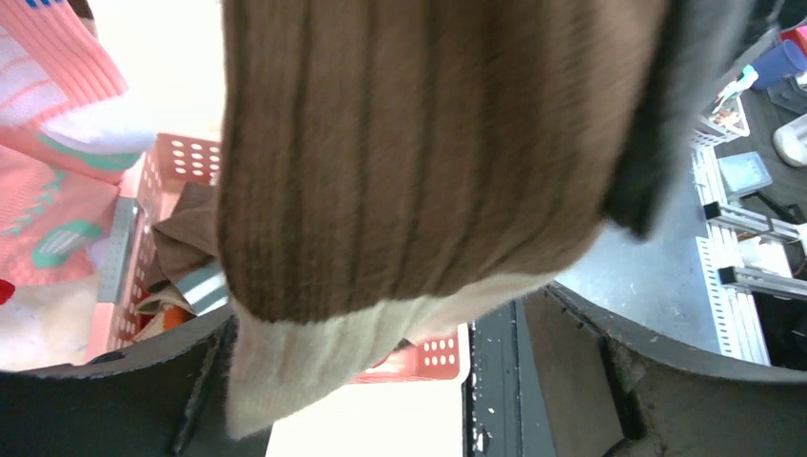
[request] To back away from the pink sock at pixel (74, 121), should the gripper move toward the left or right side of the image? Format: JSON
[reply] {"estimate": "right"}
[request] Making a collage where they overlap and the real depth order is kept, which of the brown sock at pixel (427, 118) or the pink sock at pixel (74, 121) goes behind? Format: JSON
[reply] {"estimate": "the pink sock"}
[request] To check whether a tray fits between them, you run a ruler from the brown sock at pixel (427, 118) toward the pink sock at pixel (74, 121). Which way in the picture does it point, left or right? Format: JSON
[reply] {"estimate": "left"}
